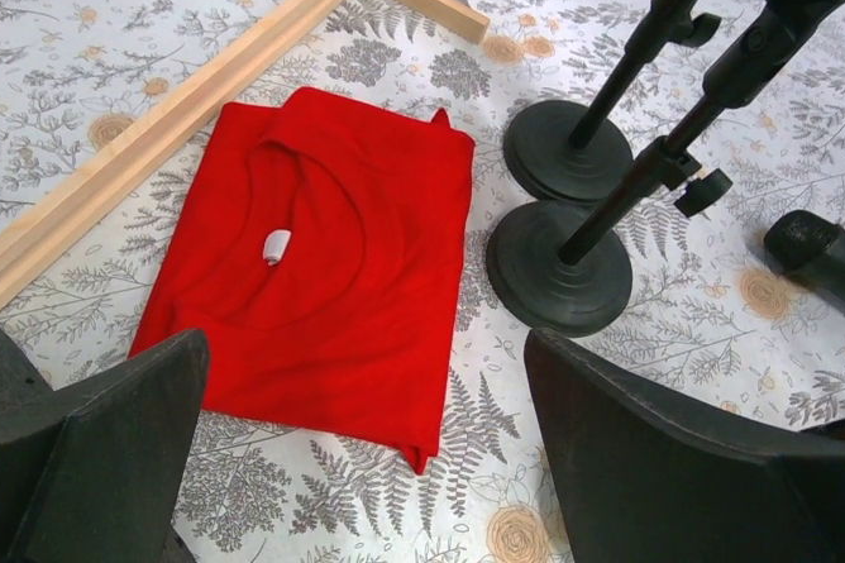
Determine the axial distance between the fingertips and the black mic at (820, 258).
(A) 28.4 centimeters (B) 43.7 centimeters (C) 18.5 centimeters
(C) 18.5 centimeters
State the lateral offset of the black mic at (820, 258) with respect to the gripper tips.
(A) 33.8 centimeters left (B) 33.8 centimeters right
(B) 33.8 centimeters right
